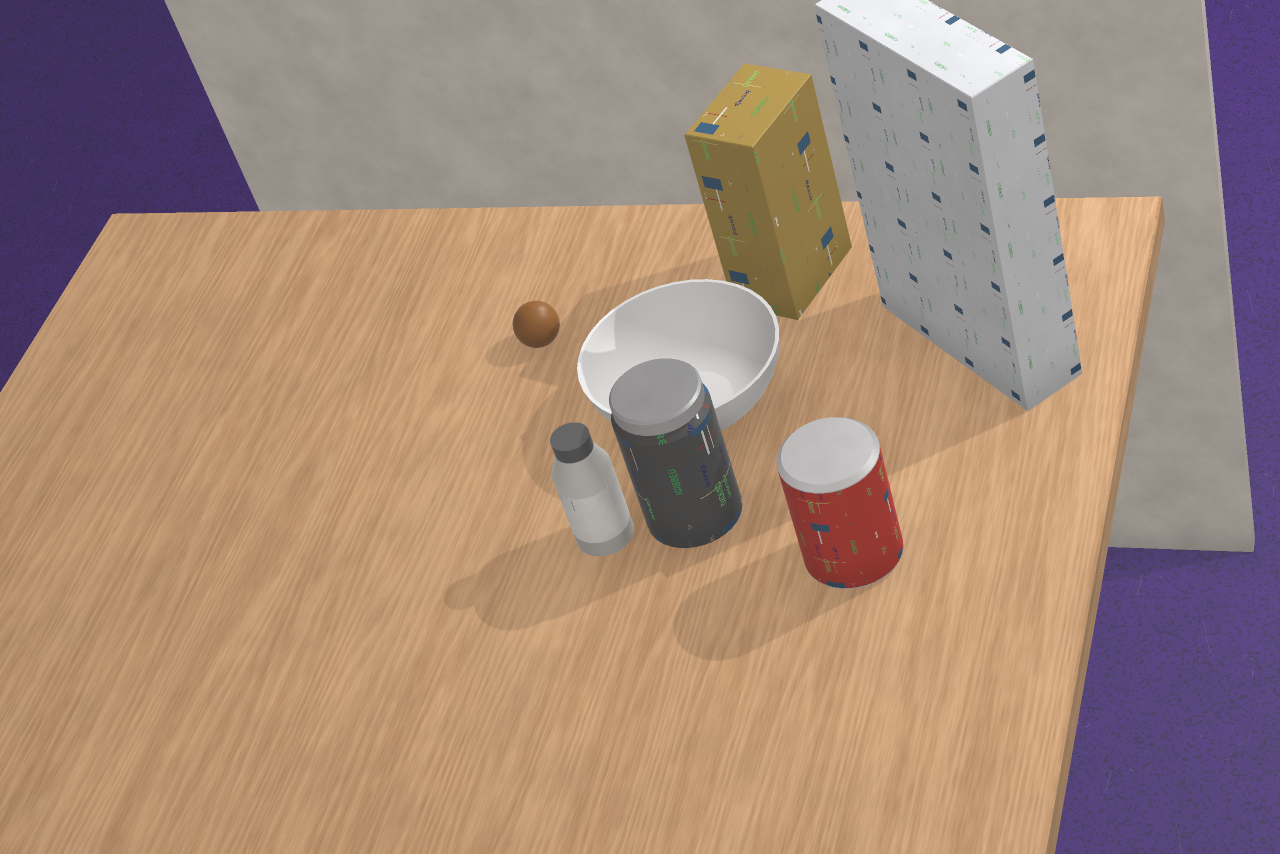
Which one is more in the foreground, the jar seen at 675,453 or pixel 299,73?
=> It looks like the jar seen at 675,453 is nearer.
How far does the camera sit from the can seen at 840,502?
=> The can seen at 840,502 sits about 1.63 metres away.
closest to cam between the box seen at 770,187 and pixel 1099,661?
=> That's the box seen at 770,187.
